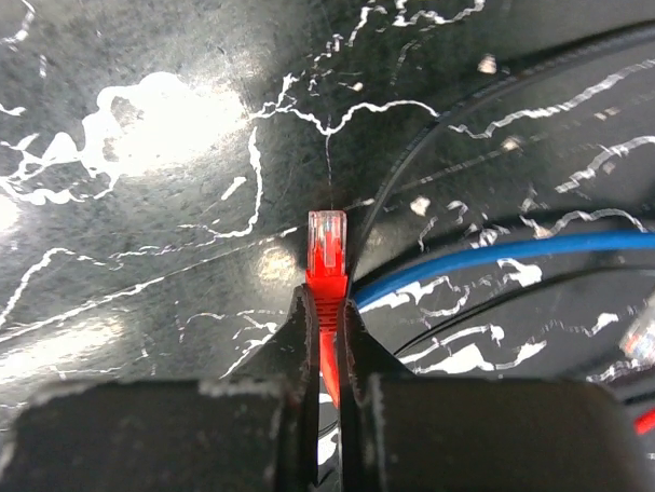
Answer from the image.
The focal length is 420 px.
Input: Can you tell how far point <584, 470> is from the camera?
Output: 2.9 cm
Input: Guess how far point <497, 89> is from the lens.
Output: 13.0 cm
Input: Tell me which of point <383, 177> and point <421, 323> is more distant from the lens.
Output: point <421, 323>
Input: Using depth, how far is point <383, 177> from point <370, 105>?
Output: 2.4 cm
